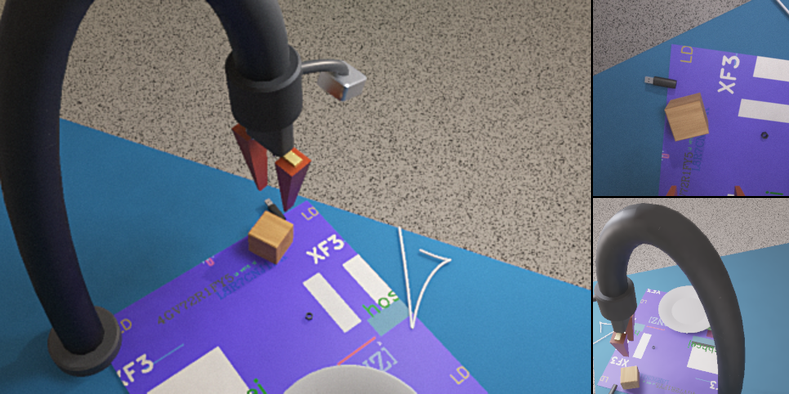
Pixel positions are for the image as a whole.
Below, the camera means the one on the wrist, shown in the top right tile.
fingertip-to-nut lateral offset: right 9.4 cm
forward gap from the gripper tips along the gripper's axis to the nut: 14.4 cm
finger-to-plug gap: 16.0 cm
